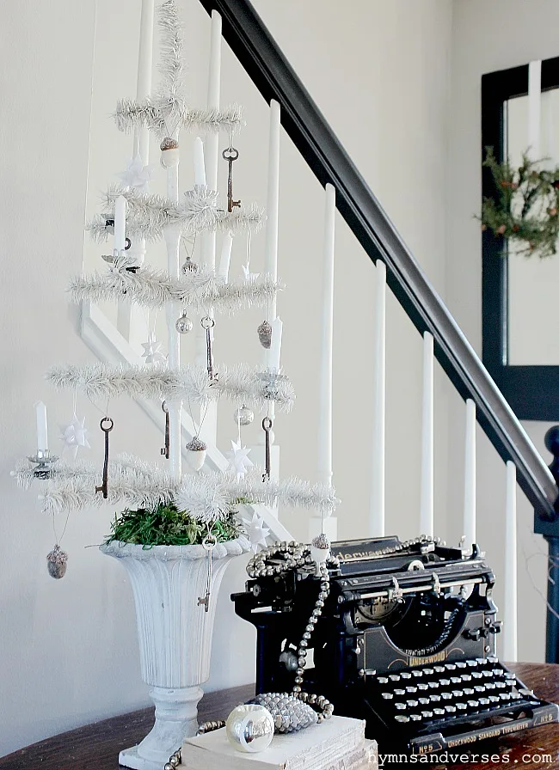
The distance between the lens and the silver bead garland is 1.47 metres.
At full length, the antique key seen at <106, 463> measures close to 0.08 metres.
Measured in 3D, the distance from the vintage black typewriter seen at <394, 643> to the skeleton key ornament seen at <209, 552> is 0.32 metres.
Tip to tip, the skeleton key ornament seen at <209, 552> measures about 0.08 metres.
